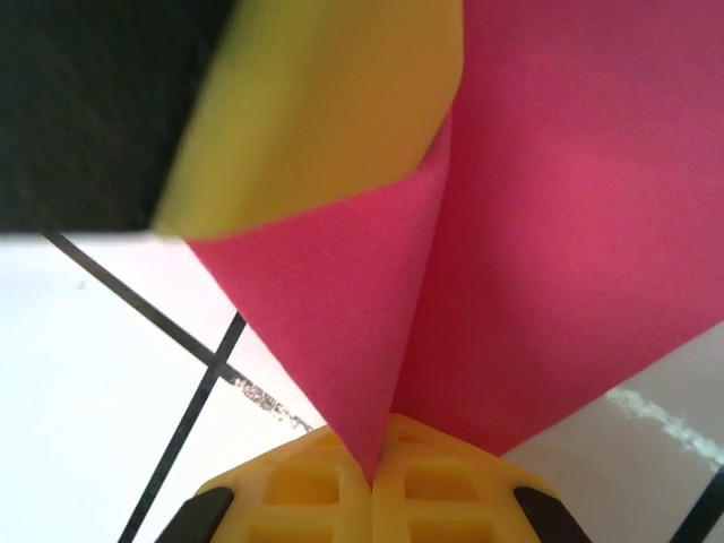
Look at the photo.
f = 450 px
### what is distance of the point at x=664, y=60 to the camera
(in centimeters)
8.0 cm or so.

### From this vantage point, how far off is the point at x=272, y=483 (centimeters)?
6.8 cm or so.

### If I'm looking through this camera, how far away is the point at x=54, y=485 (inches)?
I'd say 5.1 in.

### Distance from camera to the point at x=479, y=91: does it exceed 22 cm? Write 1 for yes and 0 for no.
0

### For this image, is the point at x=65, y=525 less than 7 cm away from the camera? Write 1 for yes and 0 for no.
0

